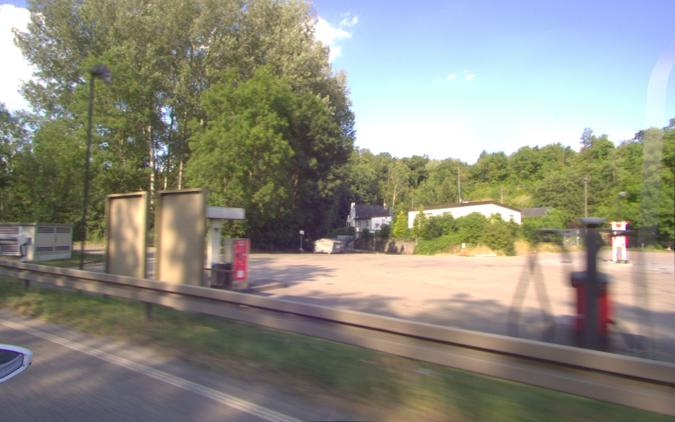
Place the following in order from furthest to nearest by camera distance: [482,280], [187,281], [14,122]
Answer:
1. [14,122]
2. [482,280]
3. [187,281]

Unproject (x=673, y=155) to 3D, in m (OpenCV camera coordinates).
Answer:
(45.27, -7.97, 46.62)

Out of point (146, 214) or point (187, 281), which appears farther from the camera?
point (146, 214)

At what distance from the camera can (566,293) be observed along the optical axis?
38.7 ft

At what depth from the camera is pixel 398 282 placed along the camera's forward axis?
13.5m

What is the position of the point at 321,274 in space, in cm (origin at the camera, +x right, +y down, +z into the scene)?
(-74, 250, 1569)

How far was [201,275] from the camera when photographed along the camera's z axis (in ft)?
19.6

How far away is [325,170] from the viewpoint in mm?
34794

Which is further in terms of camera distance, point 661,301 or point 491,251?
point 491,251

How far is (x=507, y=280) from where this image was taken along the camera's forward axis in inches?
590

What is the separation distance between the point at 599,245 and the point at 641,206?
188 ft

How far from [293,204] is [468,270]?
2150 cm

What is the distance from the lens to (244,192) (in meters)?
26.3

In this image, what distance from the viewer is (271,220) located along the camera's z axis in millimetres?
32189

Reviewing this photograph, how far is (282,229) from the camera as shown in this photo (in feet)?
109

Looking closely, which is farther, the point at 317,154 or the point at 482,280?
the point at 317,154

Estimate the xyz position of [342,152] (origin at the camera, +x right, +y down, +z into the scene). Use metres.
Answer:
(0.49, -6.61, 36.58)

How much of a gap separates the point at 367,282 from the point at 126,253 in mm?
8478

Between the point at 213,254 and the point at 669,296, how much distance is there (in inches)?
601

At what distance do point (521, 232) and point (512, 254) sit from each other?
26931mm

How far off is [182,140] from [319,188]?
15234mm

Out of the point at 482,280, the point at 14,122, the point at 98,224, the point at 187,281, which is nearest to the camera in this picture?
the point at 187,281

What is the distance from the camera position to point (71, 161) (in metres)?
19.7
